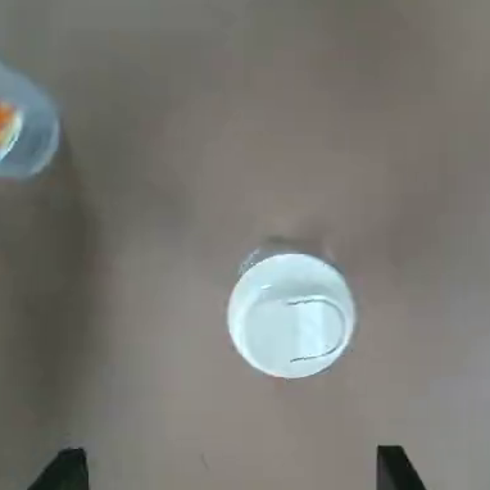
<question>The white cap: how wide in cm? Digits only.</question>
<answer>5.6</answer>
